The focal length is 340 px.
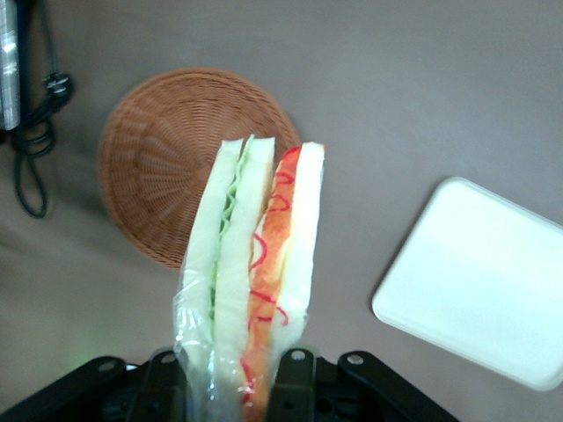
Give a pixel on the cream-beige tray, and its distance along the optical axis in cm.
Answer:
(479, 281), 56.8 cm

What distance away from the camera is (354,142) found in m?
0.520

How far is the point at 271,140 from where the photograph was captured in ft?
0.562

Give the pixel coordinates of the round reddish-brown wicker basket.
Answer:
[163,149]

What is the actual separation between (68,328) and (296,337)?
65.1 centimetres

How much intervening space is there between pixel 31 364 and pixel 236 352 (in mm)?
731

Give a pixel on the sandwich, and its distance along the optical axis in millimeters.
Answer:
[251, 264], 122 millimeters

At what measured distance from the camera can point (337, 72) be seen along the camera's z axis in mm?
495

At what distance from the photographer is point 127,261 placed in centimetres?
57.6

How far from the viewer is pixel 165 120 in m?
0.503

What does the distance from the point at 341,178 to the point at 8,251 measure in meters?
0.573

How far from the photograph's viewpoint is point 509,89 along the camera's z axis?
19.51 inches

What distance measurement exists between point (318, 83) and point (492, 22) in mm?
253

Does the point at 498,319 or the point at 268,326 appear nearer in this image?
the point at 268,326

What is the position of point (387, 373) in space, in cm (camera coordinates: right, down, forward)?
(3.2, 4.9, 10.6)

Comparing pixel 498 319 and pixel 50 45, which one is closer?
pixel 50 45

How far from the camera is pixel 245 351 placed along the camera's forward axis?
0.109 metres

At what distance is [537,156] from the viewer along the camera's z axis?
51.8cm

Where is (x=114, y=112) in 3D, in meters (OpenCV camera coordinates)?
(-0.230, -0.139, 0.461)

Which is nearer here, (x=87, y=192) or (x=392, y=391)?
(x=392, y=391)
